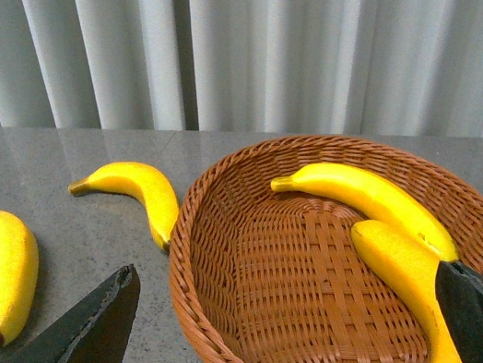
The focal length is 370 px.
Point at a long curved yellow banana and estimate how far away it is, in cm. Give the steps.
Pixel: (349, 185)
Endpoints: (298, 171), (448, 232)
Apparent size = sqrt((448 - 298)^2 + (232 - 171)^2) = 162 px
Actual size ≈ 15.9 cm
Distance from the camera = focal length * actual size / apparent size = 370 * 15.9 / 162 = 36.3 cm
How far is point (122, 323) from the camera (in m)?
0.09
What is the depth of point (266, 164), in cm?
41.0
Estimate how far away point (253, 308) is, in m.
0.28
